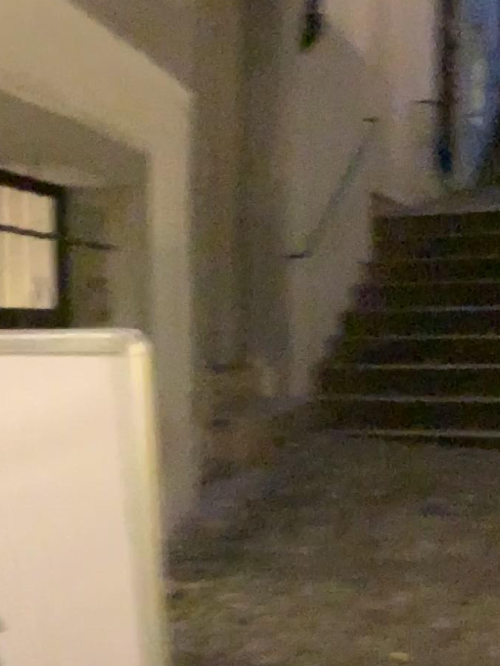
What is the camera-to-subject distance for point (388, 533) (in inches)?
179

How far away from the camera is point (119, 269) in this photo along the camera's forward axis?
437 cm

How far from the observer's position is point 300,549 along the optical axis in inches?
172

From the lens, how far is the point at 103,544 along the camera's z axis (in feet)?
5.95

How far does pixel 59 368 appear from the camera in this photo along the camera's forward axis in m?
1.78

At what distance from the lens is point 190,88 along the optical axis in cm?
492

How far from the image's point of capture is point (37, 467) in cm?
182
